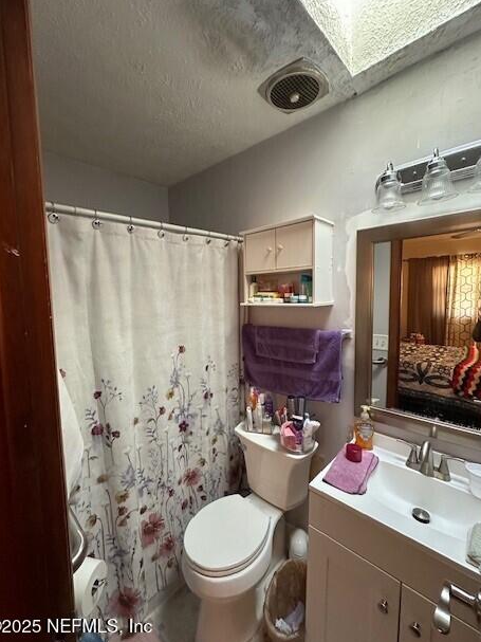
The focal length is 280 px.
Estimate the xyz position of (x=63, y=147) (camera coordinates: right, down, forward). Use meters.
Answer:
(-1.01, -0.99, 1.57)

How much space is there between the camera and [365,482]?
1.07m

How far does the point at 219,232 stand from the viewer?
6.18ft

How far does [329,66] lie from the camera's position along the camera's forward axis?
1.08m

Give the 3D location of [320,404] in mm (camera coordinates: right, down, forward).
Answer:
(424, 442, 1502)

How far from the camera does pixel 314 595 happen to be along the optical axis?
3.59 ft

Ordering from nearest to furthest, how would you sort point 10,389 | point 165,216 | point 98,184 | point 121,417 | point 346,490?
point 10,389, point 346,490, point 121,417, point 98,184, point 165,216

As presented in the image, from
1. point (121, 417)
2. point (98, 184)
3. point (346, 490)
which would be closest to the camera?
point (346, 490)

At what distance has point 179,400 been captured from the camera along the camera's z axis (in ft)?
4.79

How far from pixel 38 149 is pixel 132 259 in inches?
35.5

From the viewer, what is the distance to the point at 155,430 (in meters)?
1.37

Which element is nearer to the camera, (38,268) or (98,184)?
(38,268)

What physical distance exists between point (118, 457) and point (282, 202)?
4.96ft

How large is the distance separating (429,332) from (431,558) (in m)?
0.74

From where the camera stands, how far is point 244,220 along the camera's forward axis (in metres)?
1.74

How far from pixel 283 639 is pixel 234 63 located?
7.40ft

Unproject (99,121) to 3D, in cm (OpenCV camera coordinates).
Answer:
(-70, -99, 137)

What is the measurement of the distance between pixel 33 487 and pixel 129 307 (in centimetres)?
93

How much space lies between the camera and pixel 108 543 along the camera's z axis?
1.26 metres

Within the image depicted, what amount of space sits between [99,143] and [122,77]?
1.77ft

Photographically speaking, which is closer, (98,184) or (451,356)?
(451,356)

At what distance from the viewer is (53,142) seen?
5.00 feet
